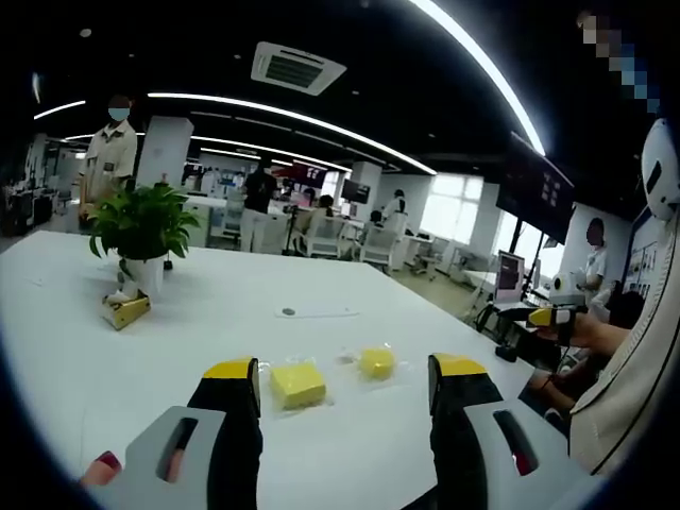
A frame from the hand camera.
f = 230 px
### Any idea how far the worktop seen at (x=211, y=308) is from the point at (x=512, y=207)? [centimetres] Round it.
115 cm

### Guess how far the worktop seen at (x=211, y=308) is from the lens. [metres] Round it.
0.56 m

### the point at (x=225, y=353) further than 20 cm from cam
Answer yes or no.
yes

